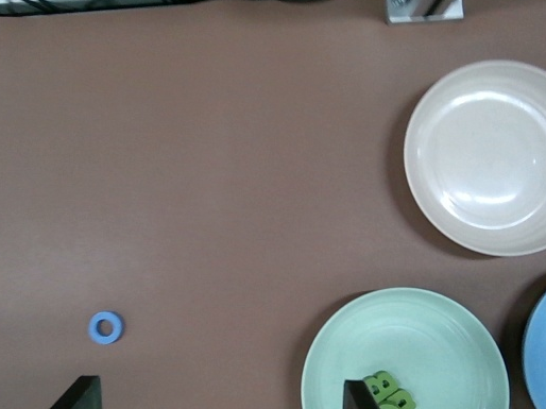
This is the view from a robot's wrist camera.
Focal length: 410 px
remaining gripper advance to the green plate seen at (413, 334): 24 centimetres
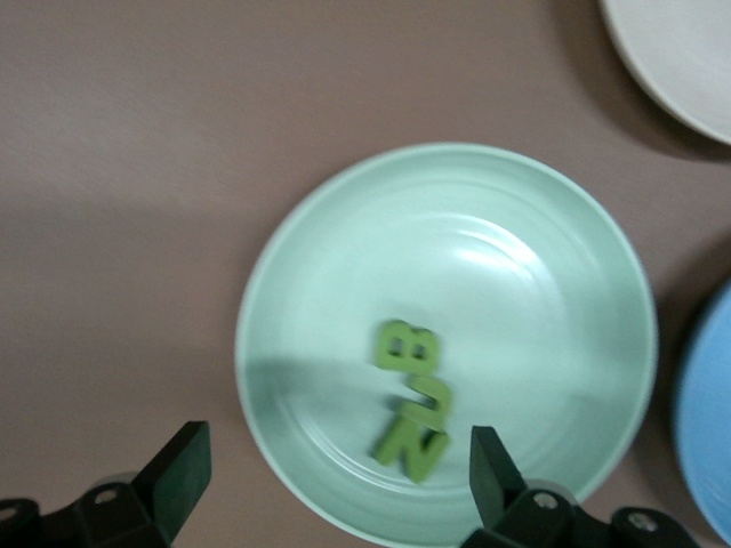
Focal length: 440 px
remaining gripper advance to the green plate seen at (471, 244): 7 centimetres
